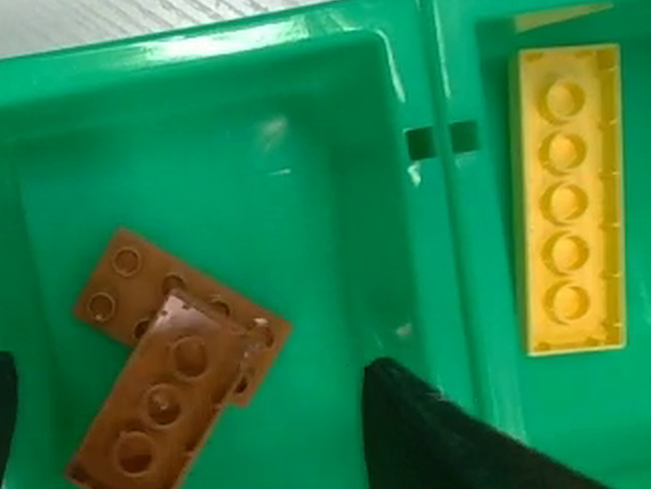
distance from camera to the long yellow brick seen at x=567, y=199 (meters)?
About 0.258 meters
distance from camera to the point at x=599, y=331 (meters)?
About 0.262 meters
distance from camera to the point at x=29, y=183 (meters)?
About 0.236 meters
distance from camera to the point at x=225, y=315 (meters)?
About 0.239 meters
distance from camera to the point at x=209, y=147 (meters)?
About 0.246 meters
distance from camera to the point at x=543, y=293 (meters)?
About 0.257 meters
